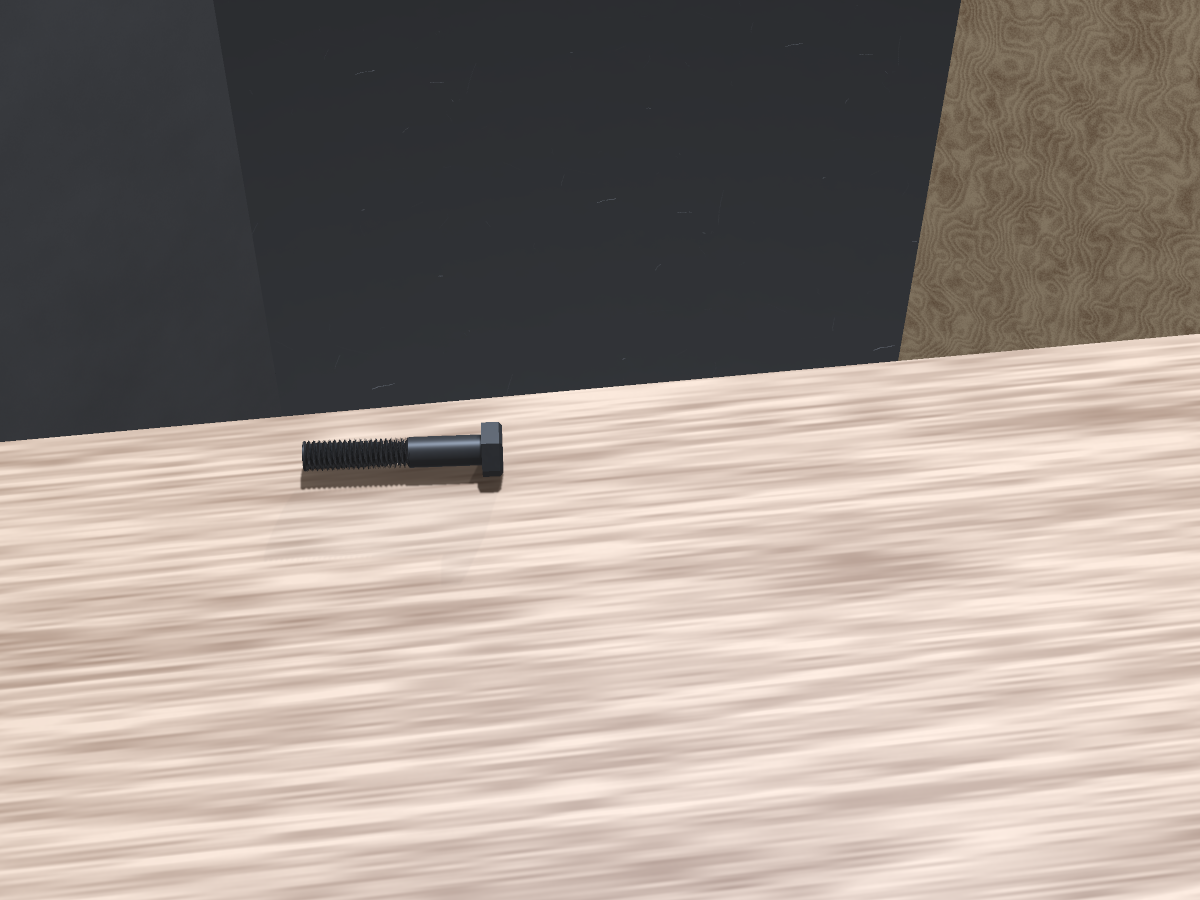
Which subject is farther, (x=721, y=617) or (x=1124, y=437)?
(x=1124, y=437)

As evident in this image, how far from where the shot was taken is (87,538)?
0.299m

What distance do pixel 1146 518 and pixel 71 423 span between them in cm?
78.3

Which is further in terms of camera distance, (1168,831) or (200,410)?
(200,410)

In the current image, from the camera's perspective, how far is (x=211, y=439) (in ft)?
1.027

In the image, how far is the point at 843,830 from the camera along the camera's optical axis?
266mm

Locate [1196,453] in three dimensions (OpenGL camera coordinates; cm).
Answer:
(9.5, -0.1, -31.3)

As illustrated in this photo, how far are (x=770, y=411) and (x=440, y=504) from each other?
5.6 cm

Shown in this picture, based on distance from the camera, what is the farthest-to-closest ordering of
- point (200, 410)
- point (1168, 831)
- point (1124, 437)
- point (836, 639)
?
point (200, 410), point (1124, 437), point (836, 639), point (1168, 831)

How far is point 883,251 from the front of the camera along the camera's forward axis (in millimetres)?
2307

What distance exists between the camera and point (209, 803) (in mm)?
268

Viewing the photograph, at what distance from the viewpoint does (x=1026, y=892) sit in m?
0.260

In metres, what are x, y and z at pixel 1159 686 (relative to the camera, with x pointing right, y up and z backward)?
(0.081, -0.034, -0.283)

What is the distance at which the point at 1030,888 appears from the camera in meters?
0.261

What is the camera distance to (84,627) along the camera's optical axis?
0.945 feet

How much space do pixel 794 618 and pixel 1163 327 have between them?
68.1 cm

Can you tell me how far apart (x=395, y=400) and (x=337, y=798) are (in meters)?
1.884

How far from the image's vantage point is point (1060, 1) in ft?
2.786

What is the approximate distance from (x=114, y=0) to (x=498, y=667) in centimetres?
67.4

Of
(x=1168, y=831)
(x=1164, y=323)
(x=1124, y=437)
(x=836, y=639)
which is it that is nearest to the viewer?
(x=1168, y=831)

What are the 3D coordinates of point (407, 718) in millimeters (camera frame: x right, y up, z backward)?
(-27, -38, -278)

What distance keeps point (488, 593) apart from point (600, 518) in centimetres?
2.2

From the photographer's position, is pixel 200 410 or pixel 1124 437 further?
pixel 200 410
